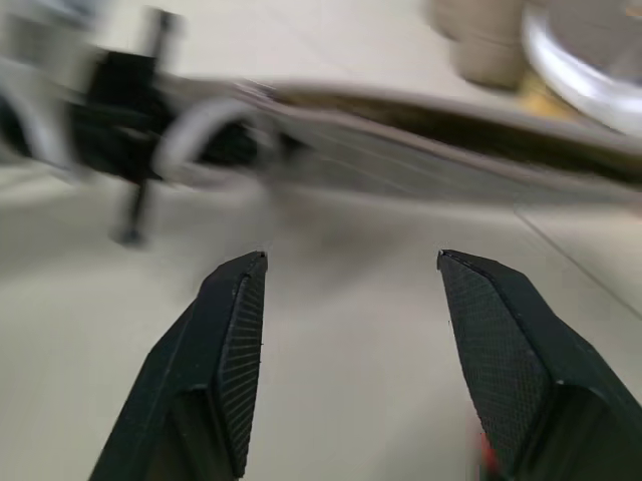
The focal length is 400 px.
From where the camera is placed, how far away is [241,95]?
167 mm

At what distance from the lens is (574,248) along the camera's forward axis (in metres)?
0.270

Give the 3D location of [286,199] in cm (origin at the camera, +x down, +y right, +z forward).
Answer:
(-2.6, -2.0, 25.8)

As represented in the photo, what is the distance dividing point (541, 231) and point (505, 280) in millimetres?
237

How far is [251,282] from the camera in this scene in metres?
0.079

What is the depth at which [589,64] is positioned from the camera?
10.83 inches

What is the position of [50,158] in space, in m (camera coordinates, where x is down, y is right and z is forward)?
(-0.037, -0.123, 0.180)

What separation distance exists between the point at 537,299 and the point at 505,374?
0.015m

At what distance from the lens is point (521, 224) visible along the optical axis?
0.280 m

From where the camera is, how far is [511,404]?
0.066 metres

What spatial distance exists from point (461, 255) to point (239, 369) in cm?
6.0

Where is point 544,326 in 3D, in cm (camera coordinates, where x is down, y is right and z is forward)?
(1.4, 3.7, 6.4)

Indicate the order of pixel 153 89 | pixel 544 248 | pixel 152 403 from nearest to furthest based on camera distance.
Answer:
pixel 152 403, pixel 153 89, pixel 544 248

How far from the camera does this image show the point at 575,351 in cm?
6.1

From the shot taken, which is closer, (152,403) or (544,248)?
(152,403)

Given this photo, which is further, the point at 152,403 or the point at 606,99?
the point at 606,99

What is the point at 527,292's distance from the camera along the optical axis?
0.235 feet

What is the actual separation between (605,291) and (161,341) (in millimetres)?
275

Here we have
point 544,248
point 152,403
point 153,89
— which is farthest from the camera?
point 544,248

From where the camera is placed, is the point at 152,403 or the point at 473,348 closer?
the point at 152,403

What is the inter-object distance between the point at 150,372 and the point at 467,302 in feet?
0.206

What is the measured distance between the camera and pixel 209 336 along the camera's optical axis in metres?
0.065

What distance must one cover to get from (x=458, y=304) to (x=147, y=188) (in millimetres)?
164
